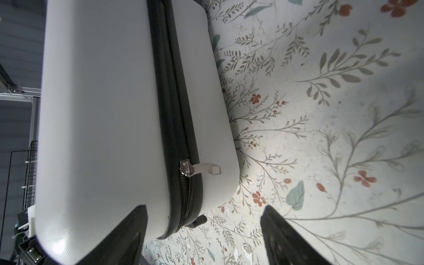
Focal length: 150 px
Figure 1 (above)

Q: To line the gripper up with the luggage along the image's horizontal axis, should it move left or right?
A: Left.
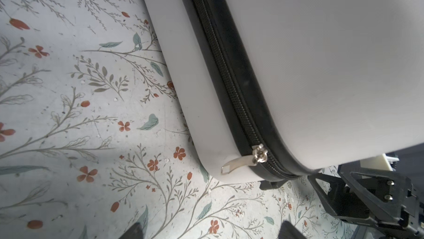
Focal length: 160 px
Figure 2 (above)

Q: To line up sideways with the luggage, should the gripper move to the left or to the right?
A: Right.
